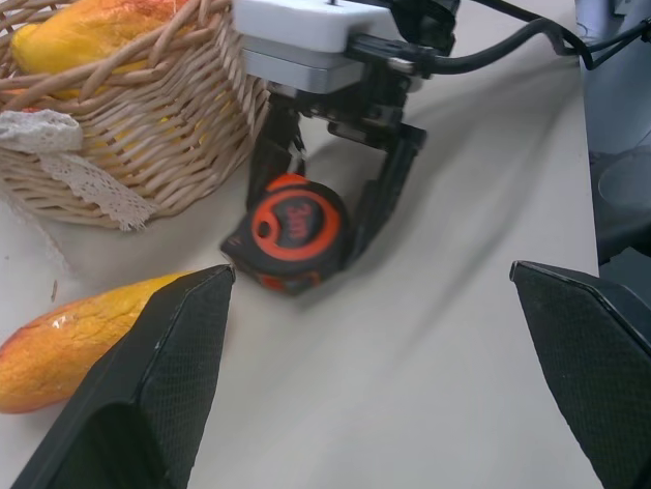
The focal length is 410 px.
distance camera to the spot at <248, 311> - 22.1 cm
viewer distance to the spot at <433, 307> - 21.1 cm
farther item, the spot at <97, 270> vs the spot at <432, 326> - the spot at <97, 270>
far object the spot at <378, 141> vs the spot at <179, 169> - the spot at <179, 169>
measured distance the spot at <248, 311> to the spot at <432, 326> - 9.6 cm
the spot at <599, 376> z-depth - 6.9 cm
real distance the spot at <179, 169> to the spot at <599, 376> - 22.3 cm
